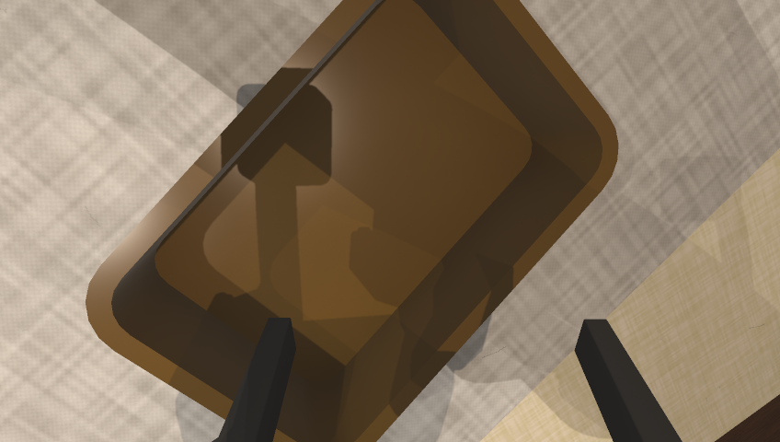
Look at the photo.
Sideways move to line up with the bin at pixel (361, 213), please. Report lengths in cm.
left by 2.9
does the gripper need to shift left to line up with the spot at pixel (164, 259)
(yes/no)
Yes.
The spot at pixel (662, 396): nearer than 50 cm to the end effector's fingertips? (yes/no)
Yes.
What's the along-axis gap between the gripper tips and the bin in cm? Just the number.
10.0
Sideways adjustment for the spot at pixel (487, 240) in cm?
right by 3.3
